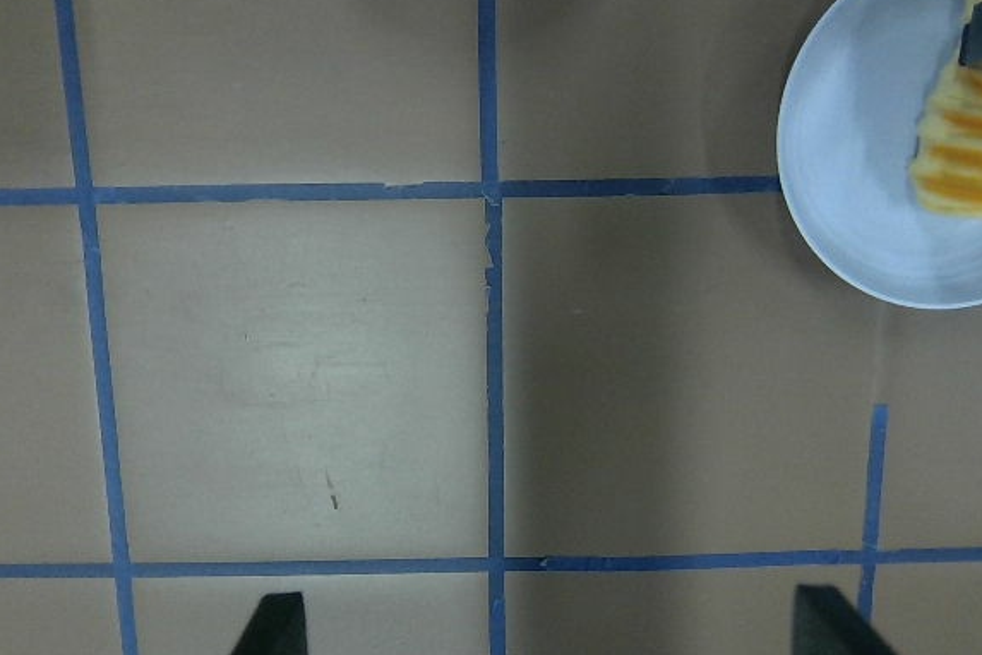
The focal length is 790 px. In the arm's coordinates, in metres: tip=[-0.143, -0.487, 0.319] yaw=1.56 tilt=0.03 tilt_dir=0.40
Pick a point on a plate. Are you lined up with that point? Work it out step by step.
Plate: pixel (868, 64)
Going straight down, the gripper lands at: (500, 338)
Offset right in the image ≈ 0.215 m
Offset up in the image ≈ 0.156 m
Image right, in the arm's axes = (cos(yaw), sin(yaw)) = (cos(1.56), sin(1.56)) = (0.011, 1.000)
Image up, in the arm's axes = (-sin(yaw), cos(yaw)) = (-1.000, 0.011)
Move = offset right × image right + offset up × image up = 0.215 × (0.011, 1.000) + 0.156 × (-1.000, 0.011) = (-0.154, 0.217) m
Target = tip + move = (-0.143, -0.487) + (-0.154, 0.217) = (-0.297, -0.270) m
Distance to move = √((-0.154)² + 0.217²) = 0.266 m
Lined up (within 0.02 m)? 0.266 ≥ 0.02, so no
